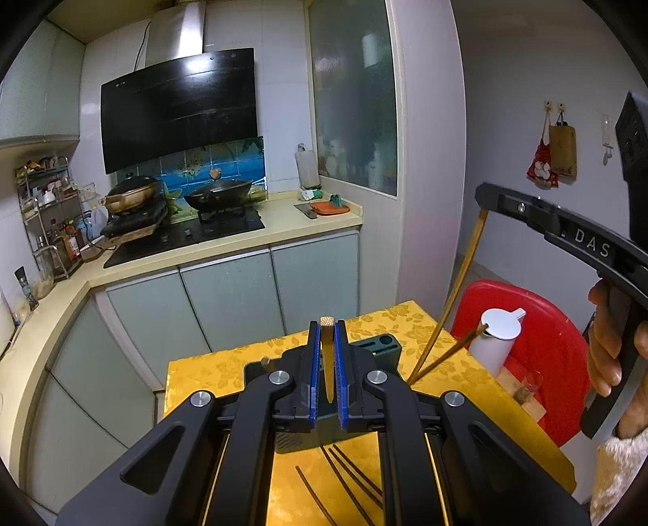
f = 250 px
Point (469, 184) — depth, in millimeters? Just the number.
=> 1826
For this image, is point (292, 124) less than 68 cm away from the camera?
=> Nope
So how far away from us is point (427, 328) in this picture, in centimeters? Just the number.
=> 56.4
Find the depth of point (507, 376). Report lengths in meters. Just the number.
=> 0.613
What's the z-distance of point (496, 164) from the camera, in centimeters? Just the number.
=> 150.1
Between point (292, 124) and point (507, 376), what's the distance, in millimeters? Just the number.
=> 1562
